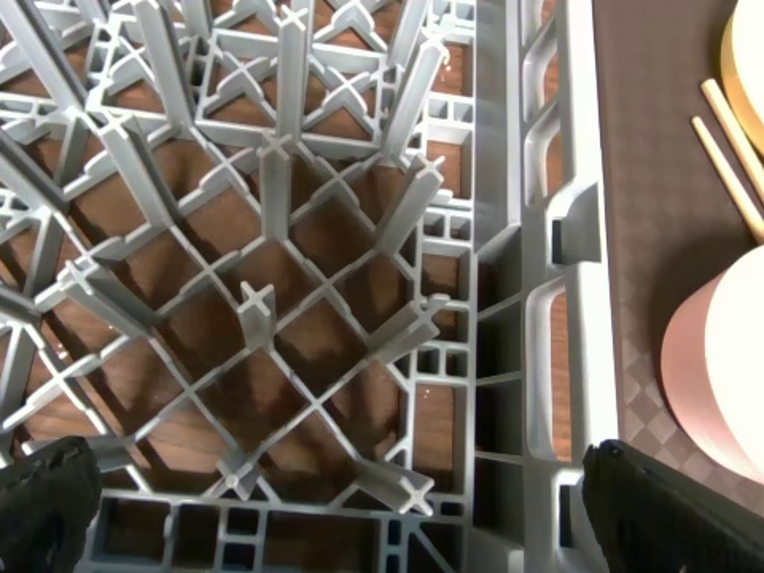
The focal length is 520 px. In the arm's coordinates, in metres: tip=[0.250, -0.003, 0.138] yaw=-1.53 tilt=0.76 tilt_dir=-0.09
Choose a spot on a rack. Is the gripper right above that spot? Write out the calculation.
Rack: pixel (301, 303)
Where the gripper would land: (293, 453)
Gap right in the image ≈ 0.001 m
Gap up in the image ≈ 0.066 m
Image right, in the arm's axes = (cos(yaw), sin(yaw)) = (cos(-1.53), sin(-1.53)) = (0.041, -0.999)
Image up, in the arm's axes = (-sin(yaw), cos(yaw)) = (0.999, 0.041)
Move = gap right × image right + gap up × image up = 0.001 × (0.041, -0.999) + 0.066 × (0.999, 0.041) = (0.066, 0.002) m
New position = tip + move = (0.250, -0.003) + (0.066, 0.002) = (0.316, -0.001) m
Distance to move = √(0.066² + 0.002²) = 0.066 m
Lined up (within 0.02 m)? 0.066 ≥ 0.02, so no
